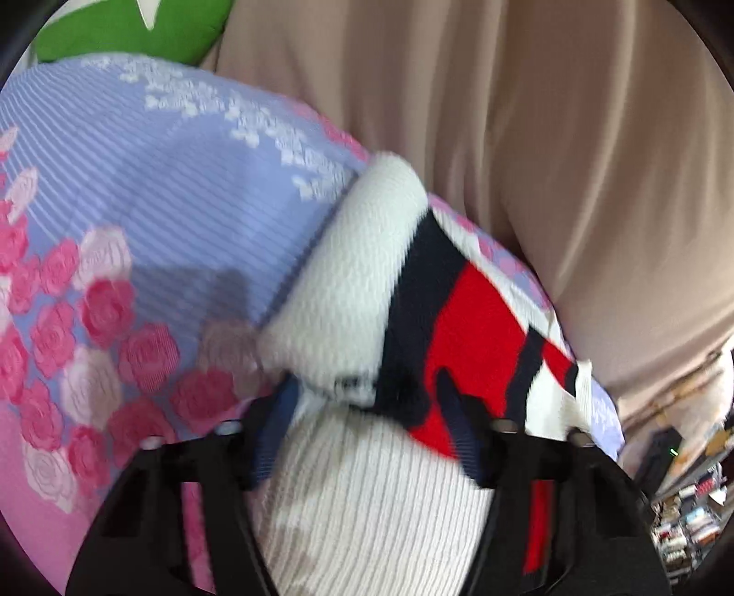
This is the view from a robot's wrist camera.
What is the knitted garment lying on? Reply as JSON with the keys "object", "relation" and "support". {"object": "knitted garment", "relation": "on", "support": "flowered bedspread"}
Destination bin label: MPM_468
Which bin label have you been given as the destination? MPM_468
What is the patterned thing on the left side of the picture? A floral bed cover
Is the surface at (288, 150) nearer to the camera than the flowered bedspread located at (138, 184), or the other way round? flowered bedspread located at (138, 184)
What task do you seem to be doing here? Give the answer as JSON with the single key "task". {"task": "folding or handling a piece of clothing on a bed"}
